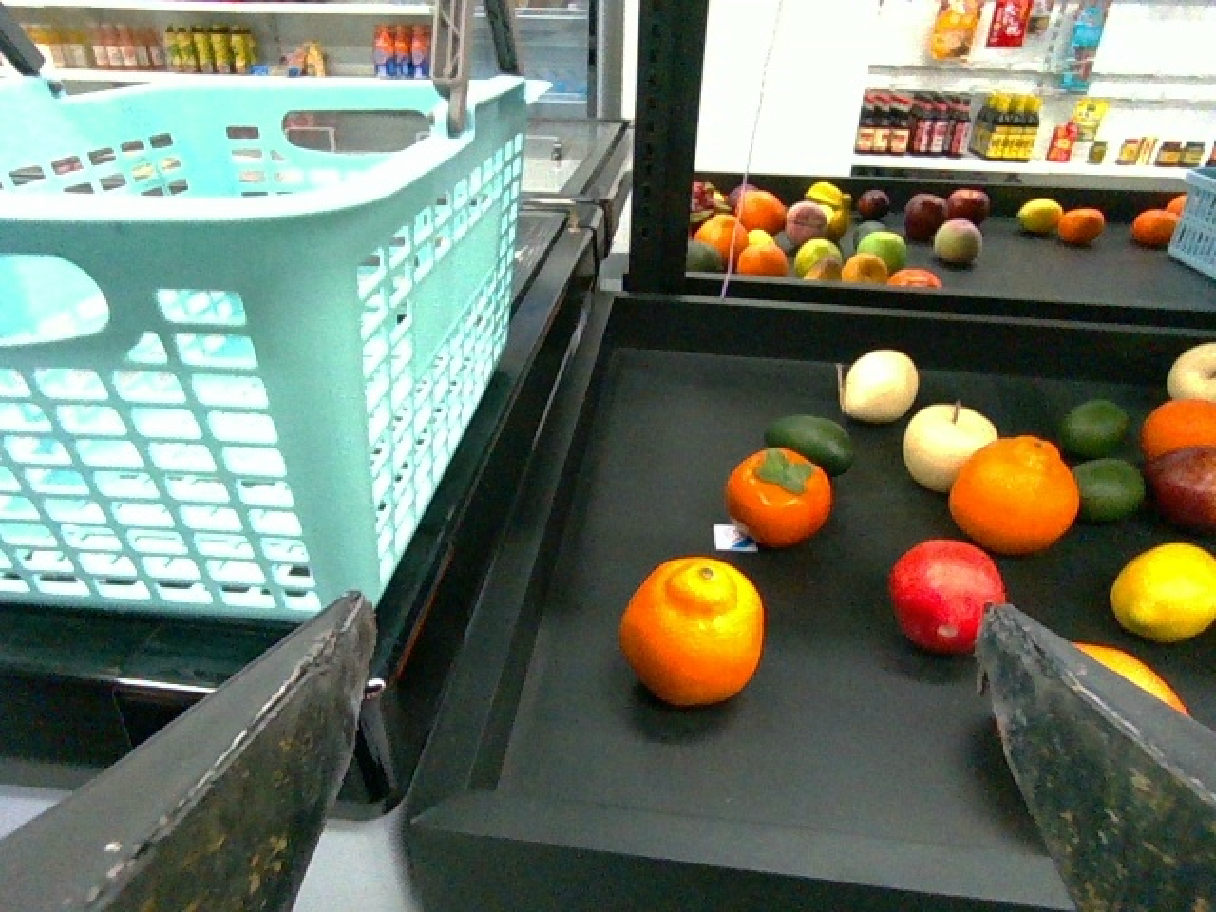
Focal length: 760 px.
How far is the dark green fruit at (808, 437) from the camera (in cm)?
73.3
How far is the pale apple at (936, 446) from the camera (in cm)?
76.0
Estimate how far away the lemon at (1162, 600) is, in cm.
57.2
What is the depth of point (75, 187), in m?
0.439
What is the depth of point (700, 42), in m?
0.845
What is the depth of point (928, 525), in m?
0.694
